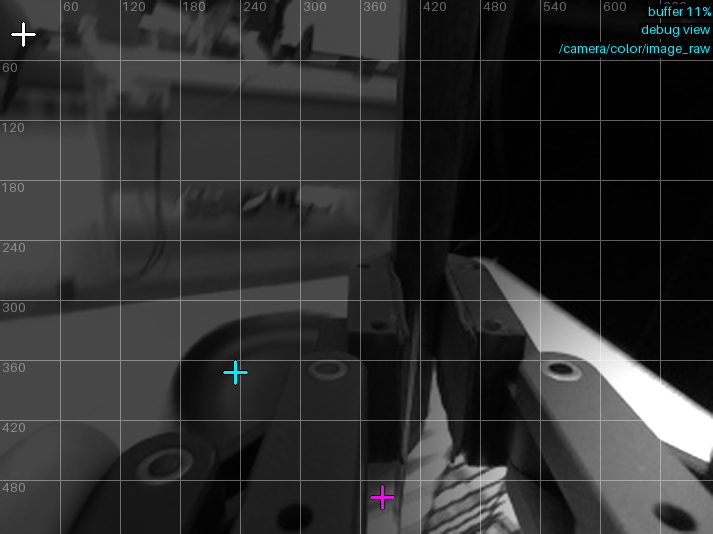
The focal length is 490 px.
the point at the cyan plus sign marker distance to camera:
0.43 m
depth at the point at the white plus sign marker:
2.38 m
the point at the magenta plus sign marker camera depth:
0.35 m
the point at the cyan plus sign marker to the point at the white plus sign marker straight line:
2.76 m
